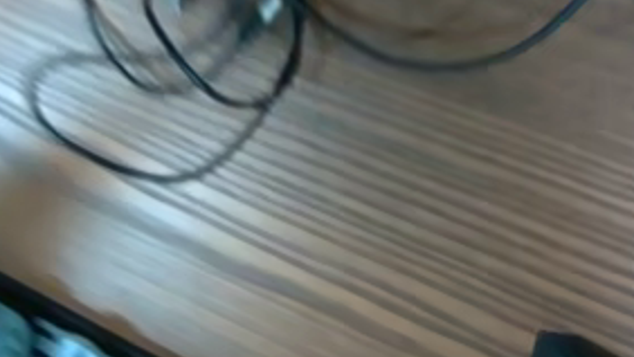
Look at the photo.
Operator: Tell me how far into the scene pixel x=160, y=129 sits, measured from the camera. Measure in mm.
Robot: I'd estimate 393 millimeters.
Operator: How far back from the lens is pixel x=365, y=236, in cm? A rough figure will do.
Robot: It's about 38 centimeters away.
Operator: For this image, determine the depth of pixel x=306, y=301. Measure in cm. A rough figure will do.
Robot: Roughly 41 centimeters.
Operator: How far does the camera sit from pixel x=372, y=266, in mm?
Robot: Maybe 386 millimeters.
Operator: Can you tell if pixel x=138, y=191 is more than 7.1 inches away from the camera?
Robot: yep
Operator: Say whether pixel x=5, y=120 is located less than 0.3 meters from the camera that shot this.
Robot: nope
